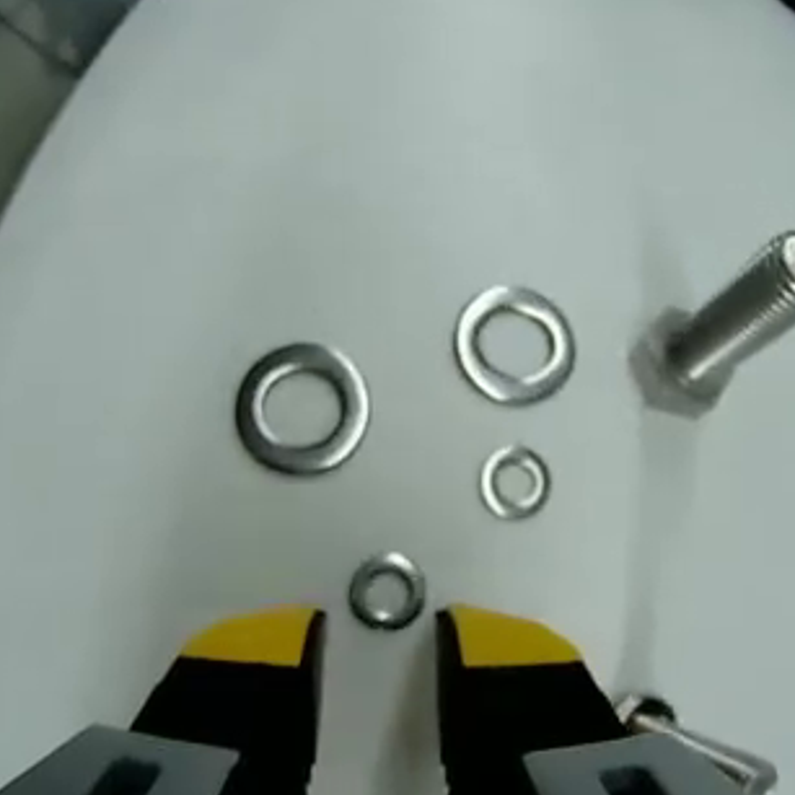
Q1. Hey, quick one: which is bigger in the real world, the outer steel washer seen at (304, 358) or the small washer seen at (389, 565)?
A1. outer steel washer

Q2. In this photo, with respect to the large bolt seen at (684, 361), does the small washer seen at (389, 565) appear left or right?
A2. left

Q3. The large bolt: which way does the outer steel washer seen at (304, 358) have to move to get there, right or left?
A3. right

